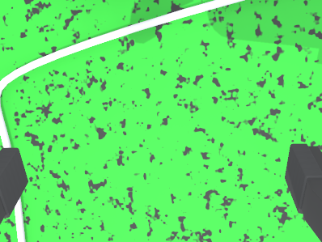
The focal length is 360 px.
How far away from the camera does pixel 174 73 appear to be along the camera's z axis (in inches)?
8.38

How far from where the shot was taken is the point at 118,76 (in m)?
0.222

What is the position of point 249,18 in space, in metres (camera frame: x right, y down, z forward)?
(0.051, -0.059, 0.199)

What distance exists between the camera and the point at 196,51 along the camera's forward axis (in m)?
0.208

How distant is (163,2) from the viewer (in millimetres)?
210

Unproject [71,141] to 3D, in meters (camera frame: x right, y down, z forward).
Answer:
(-0.057, 0.013, 0.234)

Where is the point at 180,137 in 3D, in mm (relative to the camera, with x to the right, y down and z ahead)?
(12, 10, 216)

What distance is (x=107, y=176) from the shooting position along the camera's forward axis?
230 millimetres

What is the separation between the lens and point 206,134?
0.695ft

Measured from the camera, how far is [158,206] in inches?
8.81

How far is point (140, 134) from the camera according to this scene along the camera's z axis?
0.222 metres

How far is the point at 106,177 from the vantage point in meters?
0.230
